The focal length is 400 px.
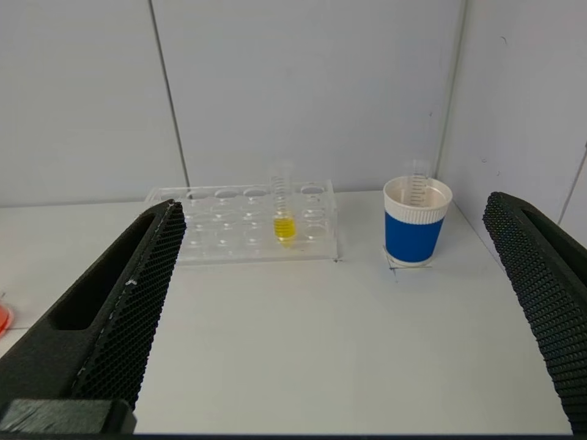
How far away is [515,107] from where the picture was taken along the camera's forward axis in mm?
427

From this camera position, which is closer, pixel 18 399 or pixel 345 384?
pixel 18 399

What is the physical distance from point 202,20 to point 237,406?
0.452 meters

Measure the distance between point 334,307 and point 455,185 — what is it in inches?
11.79

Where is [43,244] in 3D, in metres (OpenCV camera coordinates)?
(-0.344, 0.034, 0.554)

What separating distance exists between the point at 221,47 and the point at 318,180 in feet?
0.791

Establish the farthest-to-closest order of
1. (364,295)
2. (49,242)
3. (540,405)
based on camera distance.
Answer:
(49,242) → (364,295) → (540,405)

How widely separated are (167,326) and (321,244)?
208 mm

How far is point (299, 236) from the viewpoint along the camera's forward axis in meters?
0.496

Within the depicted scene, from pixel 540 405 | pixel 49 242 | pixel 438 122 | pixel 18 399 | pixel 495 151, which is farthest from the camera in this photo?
pixel 438 122

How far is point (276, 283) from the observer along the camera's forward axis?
18.40 inches

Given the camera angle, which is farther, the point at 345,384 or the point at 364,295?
the point at 364,295

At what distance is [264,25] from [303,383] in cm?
43.2

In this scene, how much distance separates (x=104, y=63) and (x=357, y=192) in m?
0.403

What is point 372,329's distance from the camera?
40.2 cm

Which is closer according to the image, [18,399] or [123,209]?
[18,399]

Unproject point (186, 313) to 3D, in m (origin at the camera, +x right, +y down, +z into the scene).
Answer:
(-0.115, 0.102, 0.432)

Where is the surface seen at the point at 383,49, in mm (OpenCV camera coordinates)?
(122, -231, 538)

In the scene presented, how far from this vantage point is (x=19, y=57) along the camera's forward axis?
0.527 metres

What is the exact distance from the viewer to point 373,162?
2.060ft

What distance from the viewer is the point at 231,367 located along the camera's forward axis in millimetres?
371

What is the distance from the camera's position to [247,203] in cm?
59.9

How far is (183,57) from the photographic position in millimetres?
534
